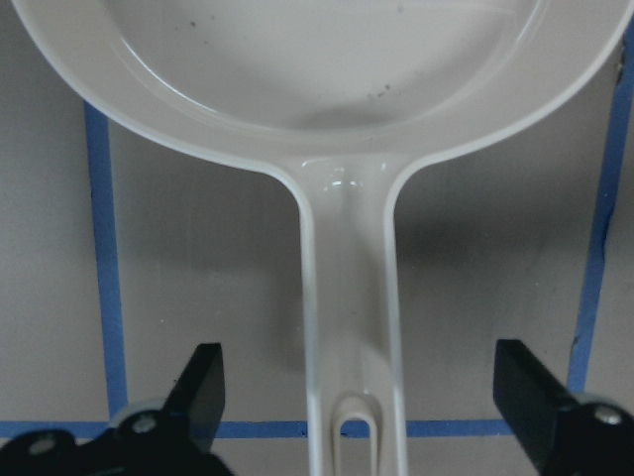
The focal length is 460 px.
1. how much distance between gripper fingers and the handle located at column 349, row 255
~33 mm
